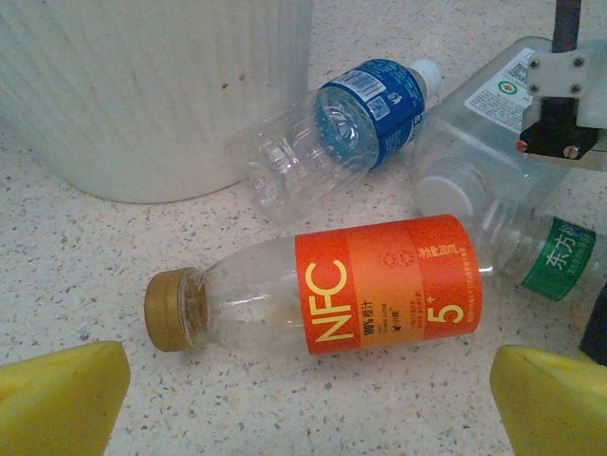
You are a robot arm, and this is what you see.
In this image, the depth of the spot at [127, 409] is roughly 181 millimetres.
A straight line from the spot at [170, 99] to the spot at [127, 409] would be 157 millimetres long.
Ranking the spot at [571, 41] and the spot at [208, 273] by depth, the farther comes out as the spot at [208, 273].
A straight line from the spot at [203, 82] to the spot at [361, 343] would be 149 millimetres long.
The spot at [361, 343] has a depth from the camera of 163 millimetres.
